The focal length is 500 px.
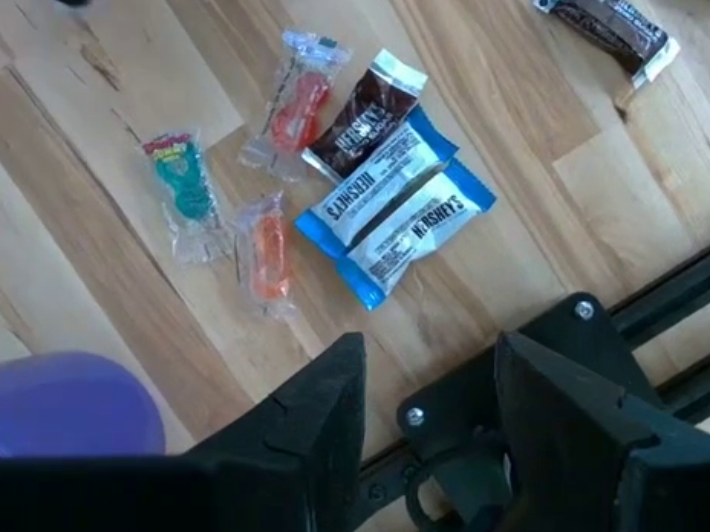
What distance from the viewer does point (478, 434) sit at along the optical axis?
26.0 centimetres

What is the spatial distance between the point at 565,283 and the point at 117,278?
261 millimetres

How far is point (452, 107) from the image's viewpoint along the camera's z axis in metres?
0.27

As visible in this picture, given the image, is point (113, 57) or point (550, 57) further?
point (113, 57)

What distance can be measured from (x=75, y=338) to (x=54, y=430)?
98mm

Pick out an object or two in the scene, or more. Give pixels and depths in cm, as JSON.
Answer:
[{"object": "brown bar", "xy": [368, 123], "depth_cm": 26.7}]

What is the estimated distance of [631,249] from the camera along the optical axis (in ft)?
0.89

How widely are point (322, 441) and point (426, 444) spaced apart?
0.22 meters

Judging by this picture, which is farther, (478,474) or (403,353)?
(403,353)

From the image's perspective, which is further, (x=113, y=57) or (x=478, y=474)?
(x=113, y=57)

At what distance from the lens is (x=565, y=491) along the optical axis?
0.236 feet

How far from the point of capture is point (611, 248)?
10.73 inches

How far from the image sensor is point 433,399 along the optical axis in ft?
0.87

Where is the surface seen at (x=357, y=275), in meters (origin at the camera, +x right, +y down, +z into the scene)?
(0.002, 0.005, 0.271)

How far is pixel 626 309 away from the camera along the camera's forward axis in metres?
0.26

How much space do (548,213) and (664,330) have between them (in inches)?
3.51

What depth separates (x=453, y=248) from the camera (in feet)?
0.92

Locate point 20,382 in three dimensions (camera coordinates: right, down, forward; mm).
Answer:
(-152, 54, 236)
